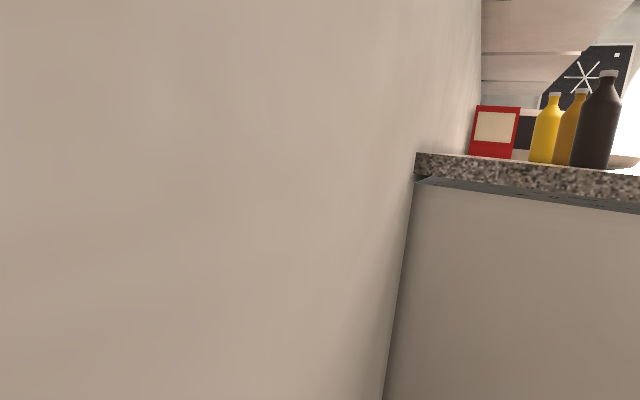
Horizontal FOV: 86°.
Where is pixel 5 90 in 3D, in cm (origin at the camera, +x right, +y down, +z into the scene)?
(-7.8, -2.7, 8.5)

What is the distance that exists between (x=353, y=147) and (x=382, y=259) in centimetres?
25.1

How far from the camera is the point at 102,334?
11.9cm

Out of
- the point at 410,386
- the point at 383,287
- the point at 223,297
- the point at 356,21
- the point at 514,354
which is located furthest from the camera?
the point at 410,386

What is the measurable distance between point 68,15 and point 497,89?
3876 millimetres

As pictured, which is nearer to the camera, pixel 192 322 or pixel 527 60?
pixel 192 322

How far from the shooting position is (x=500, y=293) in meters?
0.63

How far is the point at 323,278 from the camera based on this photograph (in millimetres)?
305

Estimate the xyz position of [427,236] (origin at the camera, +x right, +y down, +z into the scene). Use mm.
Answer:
(211, 72, 670)

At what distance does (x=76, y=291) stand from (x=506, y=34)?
2.24 m

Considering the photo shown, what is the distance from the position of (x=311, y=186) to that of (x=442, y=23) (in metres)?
0.58

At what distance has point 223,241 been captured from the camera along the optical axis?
171 mm

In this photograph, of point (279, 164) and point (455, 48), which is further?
point (455, 48)

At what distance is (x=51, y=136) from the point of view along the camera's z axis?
3.75 inches

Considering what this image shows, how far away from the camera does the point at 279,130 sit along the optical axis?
200mm

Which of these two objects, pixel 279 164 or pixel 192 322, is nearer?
pixel 192 322

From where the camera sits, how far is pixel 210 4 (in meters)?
0.14

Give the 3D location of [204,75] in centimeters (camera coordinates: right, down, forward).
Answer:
(-4.8, -5.2, 14.2)

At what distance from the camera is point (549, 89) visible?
12.072ft

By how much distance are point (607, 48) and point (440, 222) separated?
4.16m

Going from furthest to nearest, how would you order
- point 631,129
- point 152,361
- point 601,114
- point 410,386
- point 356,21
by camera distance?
point 631,129, point 601,114, point 410,386, point 356,21, point 152,361

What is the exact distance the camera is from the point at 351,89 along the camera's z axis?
0.956ft

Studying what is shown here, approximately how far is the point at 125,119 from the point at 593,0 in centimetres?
187.5
